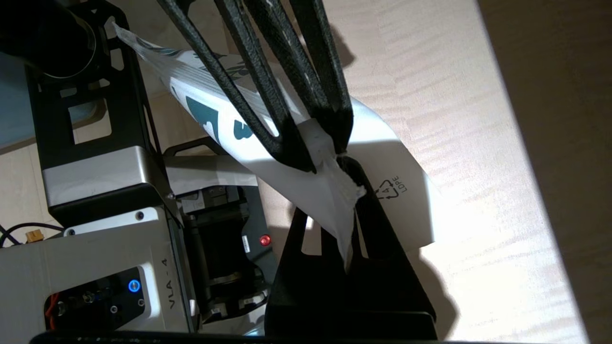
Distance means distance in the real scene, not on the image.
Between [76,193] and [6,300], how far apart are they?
23.6 centimetres

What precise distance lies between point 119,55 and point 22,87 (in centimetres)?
64.6

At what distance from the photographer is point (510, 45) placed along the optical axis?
0.23 m

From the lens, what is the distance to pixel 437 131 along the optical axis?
0.766 ft

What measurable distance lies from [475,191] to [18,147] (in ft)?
4.87

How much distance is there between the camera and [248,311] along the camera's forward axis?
75.1 cm

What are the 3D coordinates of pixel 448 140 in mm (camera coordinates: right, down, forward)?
(104, -25, 232)

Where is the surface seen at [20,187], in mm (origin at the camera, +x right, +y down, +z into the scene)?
(-1049, 50, 1104)

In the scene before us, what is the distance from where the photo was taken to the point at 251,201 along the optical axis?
78.0 centimetres

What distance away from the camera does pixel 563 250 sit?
0.22 meters

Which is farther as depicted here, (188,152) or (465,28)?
(188,152)

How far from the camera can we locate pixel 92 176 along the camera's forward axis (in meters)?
0.40

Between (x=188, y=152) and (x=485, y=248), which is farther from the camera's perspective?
(x=188, y=152)

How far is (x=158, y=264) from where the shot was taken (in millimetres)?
369

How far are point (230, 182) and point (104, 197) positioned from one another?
379 millimetres

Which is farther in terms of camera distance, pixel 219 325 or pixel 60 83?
pixel 219 325

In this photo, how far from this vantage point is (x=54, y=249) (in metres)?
0.23

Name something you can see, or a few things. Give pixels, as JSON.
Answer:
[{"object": "bag", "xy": [268, 157]}]
